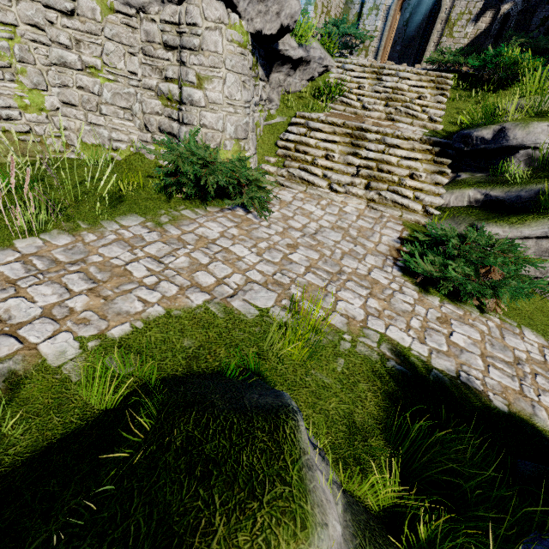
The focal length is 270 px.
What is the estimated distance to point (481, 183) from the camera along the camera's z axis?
21.9 feet

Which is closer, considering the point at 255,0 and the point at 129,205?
the point at 129,205

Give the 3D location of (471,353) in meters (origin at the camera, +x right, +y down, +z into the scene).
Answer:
(2.73, 1.10, 3.81)

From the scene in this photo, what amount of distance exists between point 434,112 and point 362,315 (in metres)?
9.03

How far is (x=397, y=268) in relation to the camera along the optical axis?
5.32 m

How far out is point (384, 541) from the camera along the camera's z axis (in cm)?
178

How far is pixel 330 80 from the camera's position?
10547 millimetres

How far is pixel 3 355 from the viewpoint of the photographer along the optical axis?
2.40 meters

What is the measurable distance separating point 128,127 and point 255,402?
7578 millimetres

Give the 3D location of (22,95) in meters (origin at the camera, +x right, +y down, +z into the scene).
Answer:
(-5.67, -4.03, 6.18)

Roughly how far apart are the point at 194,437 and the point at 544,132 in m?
8.74

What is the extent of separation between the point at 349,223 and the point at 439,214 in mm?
2303

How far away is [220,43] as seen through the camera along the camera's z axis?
5.70 metres

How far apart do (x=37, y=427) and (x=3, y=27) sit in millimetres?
8208

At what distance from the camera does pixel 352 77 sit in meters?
10.5

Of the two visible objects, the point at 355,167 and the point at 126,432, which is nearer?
the point at 126,432

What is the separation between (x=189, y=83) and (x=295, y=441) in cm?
705

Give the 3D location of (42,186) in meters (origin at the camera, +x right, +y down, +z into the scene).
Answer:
(-4.45, -1.69, 5.27)

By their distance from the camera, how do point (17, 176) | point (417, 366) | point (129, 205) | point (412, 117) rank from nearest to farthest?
1. point (417, 366)
2. point (129, 205)
3. point (17, 176)
4. point (412, 117)

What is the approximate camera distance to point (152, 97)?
21.7ft

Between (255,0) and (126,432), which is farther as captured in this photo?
(255,0)

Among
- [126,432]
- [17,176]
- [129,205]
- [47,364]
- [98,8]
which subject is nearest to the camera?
[126,432]

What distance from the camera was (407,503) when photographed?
2.07 meters
